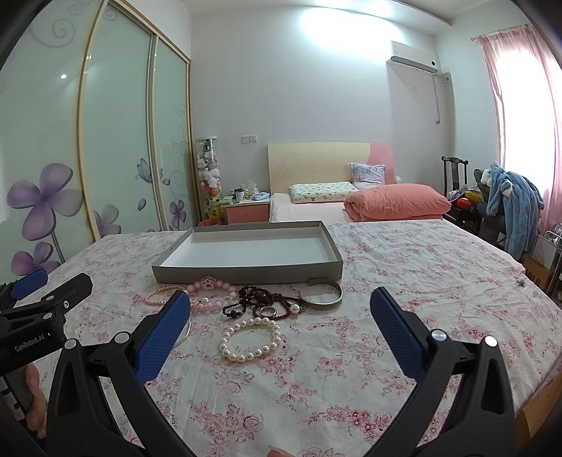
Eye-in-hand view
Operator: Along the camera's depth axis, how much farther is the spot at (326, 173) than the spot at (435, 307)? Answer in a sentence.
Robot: My estimate is 2.09 meters.
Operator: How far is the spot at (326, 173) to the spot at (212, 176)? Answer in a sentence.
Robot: My estimate is 1.24 meters.
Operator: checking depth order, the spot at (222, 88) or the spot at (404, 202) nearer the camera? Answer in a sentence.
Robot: The spot at (404, 202) sits closer.
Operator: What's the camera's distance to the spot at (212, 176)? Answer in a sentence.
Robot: That's 2.19 meters.
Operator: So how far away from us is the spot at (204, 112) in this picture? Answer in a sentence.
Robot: I'd say 2.14 meters.
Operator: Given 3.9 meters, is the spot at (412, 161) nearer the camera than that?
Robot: yes
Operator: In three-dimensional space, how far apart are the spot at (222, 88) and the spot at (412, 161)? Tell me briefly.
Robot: approx 2.50 meters
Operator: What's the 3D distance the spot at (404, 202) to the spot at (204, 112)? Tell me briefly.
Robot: About 2.23 meters apart.
